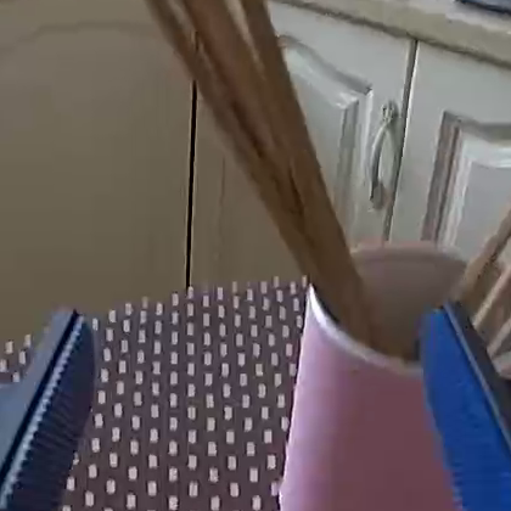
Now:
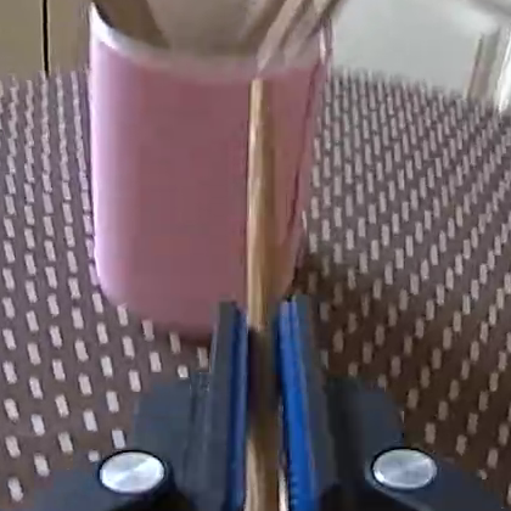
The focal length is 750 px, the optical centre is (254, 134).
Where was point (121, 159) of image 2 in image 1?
[329, 439]
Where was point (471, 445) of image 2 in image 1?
out of view
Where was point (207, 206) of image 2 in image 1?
[410, 485]
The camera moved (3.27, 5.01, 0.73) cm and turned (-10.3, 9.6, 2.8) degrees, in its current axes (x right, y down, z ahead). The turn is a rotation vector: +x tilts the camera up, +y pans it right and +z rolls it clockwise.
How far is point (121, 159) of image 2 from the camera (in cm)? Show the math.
Same point in image 1: (329, 439)
Lens distortion: too large to triangulate
Estimated depth ~ 24.8 cm
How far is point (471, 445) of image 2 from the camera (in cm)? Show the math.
Same point in image 1: out of view, so can't triangulate
Estimated depth ~ 24.0 cm
